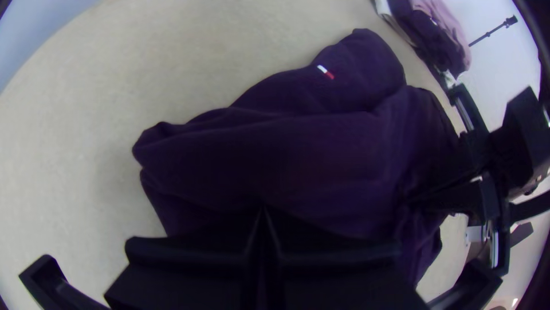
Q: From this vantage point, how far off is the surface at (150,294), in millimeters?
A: Looks like 32 mm.
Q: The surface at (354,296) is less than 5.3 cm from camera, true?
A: Yes
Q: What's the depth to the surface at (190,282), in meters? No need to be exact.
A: Depth: 0.04 m.
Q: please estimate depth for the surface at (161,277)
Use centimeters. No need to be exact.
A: Maybe 4 cm.
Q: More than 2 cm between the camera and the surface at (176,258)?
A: Yes
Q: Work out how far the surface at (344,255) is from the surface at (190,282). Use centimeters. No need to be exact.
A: I get 4 cm.
